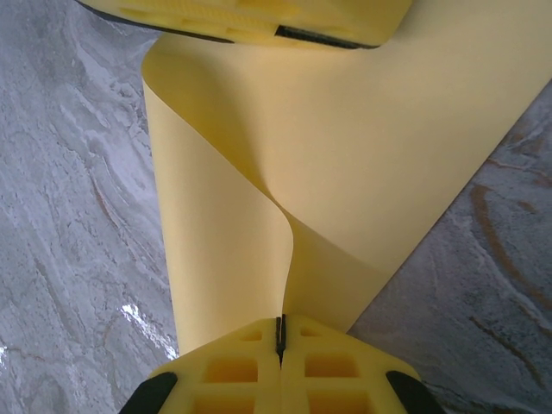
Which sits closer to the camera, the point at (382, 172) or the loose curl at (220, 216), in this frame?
The point at (382, 172).
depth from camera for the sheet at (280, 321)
Depth: 3.4 in.
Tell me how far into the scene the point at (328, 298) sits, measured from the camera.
3.5 in or so.
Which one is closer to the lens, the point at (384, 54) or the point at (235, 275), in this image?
The point at (384, 54).
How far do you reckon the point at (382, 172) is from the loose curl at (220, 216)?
About 1.9 in, straight-line.
